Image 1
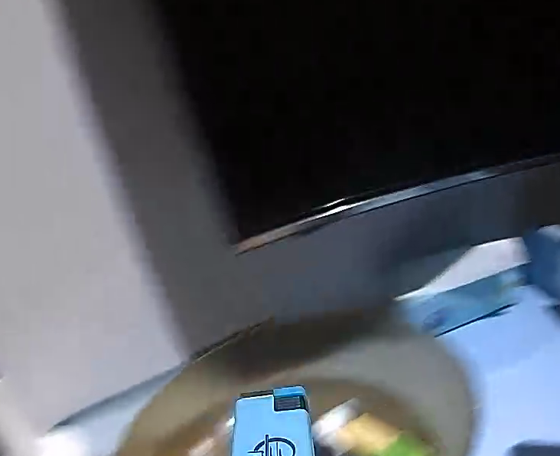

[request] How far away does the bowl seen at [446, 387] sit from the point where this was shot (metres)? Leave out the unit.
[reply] 0.321
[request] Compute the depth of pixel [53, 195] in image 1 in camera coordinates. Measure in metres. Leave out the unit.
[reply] 0.440
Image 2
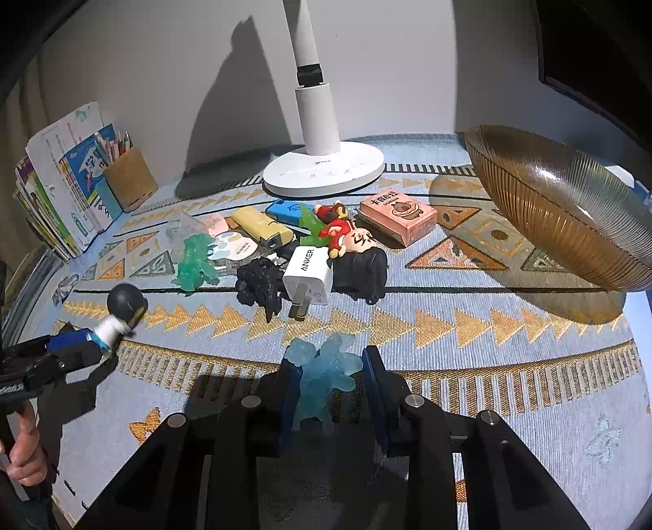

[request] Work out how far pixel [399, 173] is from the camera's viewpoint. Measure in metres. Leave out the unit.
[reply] 0.278
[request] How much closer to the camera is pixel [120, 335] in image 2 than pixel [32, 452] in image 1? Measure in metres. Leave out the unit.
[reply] 0.242
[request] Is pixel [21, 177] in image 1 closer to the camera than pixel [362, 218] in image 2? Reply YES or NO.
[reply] NO.
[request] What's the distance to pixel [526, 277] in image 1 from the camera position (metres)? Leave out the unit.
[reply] 0.516
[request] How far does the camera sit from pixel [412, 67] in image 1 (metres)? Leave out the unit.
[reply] 0.377
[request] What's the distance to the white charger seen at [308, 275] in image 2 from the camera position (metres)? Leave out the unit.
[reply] 0.148
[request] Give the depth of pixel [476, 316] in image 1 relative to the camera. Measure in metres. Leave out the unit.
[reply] 0.474
